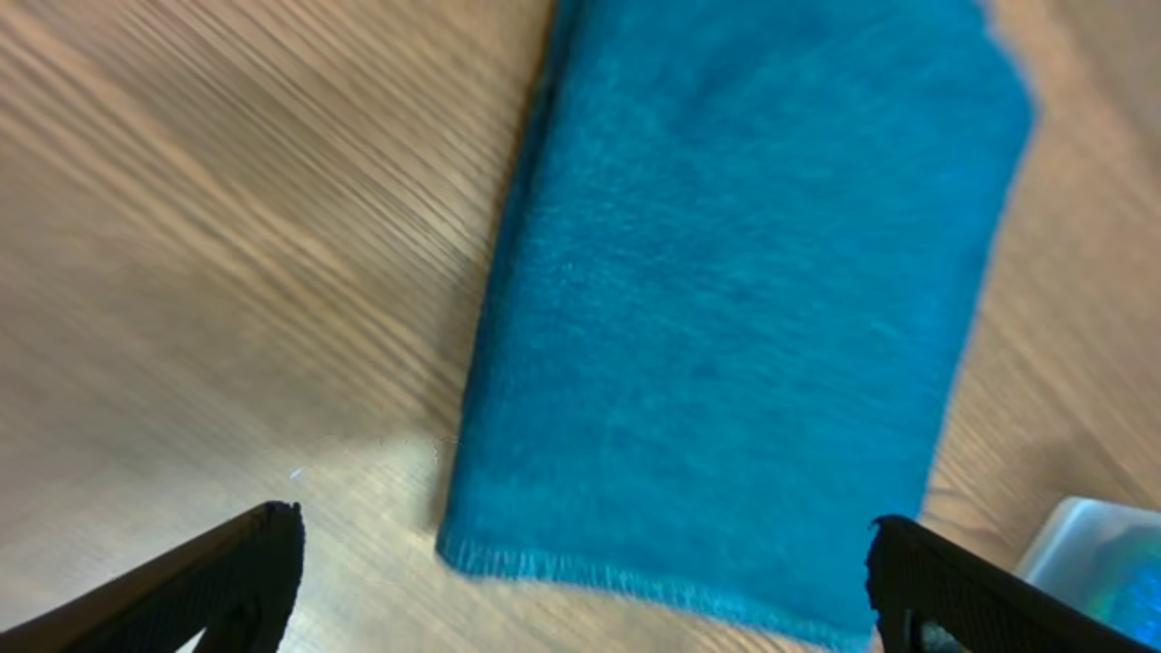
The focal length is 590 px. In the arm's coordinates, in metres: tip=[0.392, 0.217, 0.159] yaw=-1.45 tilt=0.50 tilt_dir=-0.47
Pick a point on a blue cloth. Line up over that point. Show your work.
Blue cloth: at (775, 142)
Spot straight below the gripper: (476, 401)
Offset right in the picture ≈ 0.114 m
Offset up in the picture ≈ 0.102 m
Picture right, in the arm's axes = (cos(yaw), sin(yaw)) = (cos(-1.45), sin(-1.45)) = (0.121, -0.993)
Picture up, in the arm's axes = (-sin(yaw), cos(yaw)) = (0.993, 0.121)
Move = offset right × picture right + offset up × picture up = 0.114 × (0.121, -0.993) + 0.102 × (0.993, 0.121) = (0.115, -0.101) m
Goal = tip + move = (0.392, 0.217) + (0.115, -0.101) = (0.507, 0.116) m
Length of the move = √(0.115² + (-0.101)²) = 0.153 m
Lined up to begin with (within 0.02 m)? 0.153 ≥ 0.02, so no
